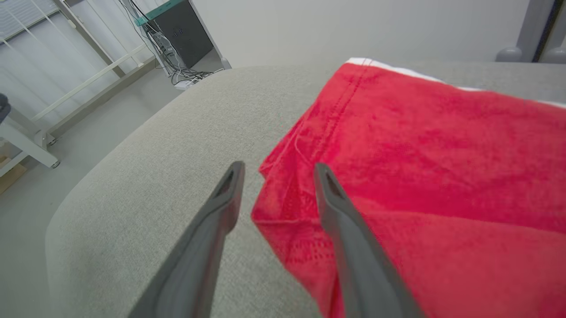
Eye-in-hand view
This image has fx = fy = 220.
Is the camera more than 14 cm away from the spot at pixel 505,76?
Yes.
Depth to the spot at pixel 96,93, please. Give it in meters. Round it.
2.64 m.
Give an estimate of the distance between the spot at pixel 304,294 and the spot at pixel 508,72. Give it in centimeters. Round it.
30 cm.
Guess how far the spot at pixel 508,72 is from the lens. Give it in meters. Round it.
0.22 m.
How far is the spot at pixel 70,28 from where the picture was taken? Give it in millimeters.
2436 mm.
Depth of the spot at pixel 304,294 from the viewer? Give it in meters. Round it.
0.13 m.
